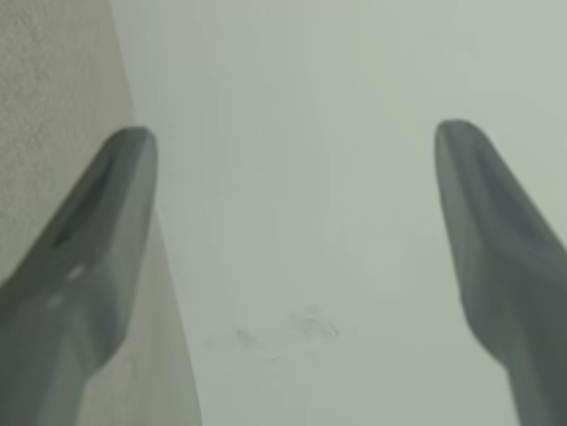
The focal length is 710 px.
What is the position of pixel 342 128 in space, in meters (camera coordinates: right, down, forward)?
(0.062, -0.090, 0.748)

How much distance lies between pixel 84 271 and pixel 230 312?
34.98 inches

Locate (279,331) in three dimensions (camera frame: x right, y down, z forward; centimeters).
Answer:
(-0.4, 15.4, 98.6)

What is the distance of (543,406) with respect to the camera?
7.2cm

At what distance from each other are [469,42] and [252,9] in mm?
215

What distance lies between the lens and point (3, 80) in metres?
0.283

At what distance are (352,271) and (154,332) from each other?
432mm

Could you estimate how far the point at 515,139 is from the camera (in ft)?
2.471

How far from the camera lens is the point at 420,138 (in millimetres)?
755

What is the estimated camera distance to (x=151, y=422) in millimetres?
494

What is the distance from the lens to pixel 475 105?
0.719m

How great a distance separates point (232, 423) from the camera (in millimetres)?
1149

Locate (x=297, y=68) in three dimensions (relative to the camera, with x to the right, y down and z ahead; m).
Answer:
(0.013, -0.144, 0.697)

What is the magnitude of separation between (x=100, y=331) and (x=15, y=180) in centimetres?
22.8

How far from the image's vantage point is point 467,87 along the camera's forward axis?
27.85 inches

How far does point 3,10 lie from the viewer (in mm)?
281

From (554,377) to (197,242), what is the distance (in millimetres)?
814
